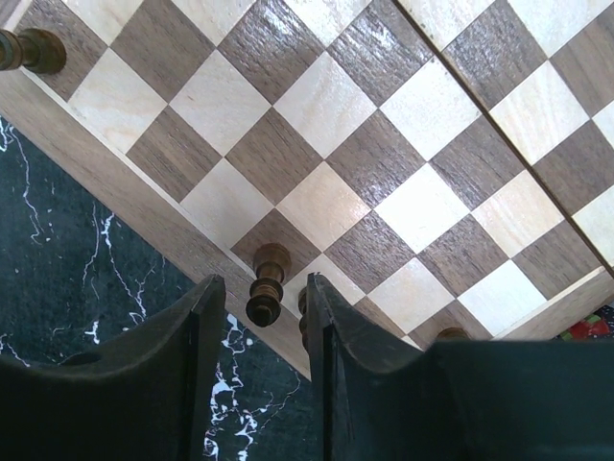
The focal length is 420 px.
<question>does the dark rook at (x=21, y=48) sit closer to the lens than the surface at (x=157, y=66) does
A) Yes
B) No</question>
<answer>A) Yes</answer>
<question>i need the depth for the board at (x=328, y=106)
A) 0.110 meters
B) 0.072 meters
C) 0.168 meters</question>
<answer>C) 0.168 meters</answer>
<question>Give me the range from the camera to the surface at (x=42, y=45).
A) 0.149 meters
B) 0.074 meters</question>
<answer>A) 0.149 meters</answer>
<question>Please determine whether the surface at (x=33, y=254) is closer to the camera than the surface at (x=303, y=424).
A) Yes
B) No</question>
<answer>A) Yes</answer>
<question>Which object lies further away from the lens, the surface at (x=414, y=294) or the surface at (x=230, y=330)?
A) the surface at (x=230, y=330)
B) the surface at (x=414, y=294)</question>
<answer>A) the surface at (x=230, y=330)</answer>
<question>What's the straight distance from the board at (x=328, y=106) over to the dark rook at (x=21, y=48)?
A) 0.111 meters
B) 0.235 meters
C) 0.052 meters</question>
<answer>A) 0.111 meters</answer>
